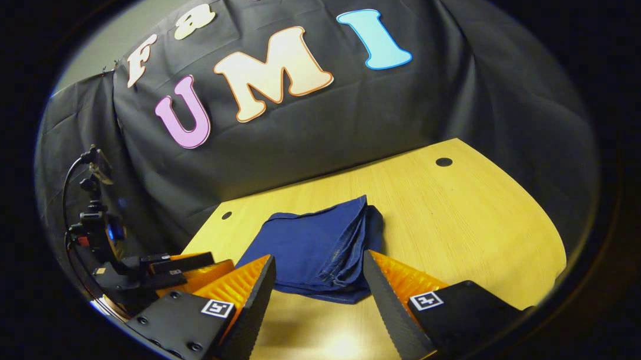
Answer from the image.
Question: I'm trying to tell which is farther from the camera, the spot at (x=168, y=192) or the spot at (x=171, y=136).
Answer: spot at (x=168, y=192)

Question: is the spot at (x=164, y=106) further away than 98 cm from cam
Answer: no

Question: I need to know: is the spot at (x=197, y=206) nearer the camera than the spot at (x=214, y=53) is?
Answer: no

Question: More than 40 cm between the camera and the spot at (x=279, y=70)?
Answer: yes

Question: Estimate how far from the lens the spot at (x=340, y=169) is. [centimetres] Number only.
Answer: 74.7

